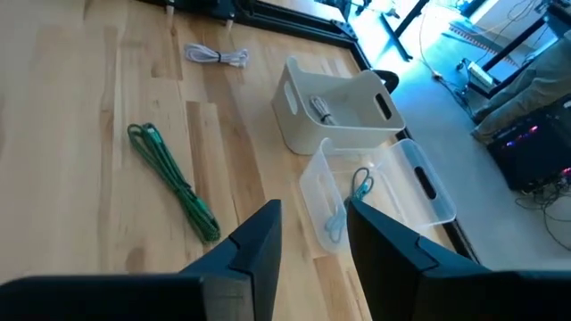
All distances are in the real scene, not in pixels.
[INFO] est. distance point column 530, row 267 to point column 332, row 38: 226.2cm
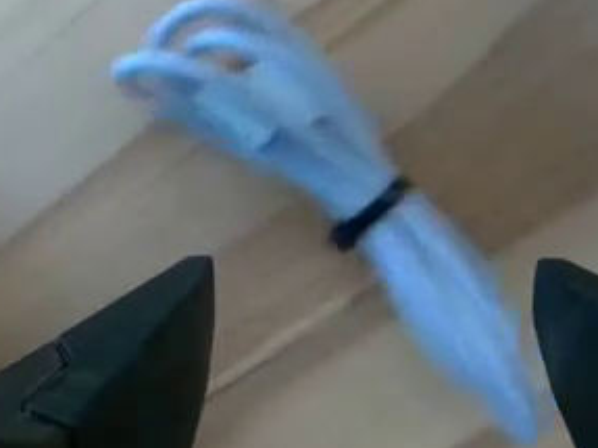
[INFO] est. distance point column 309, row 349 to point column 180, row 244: 3.9cm
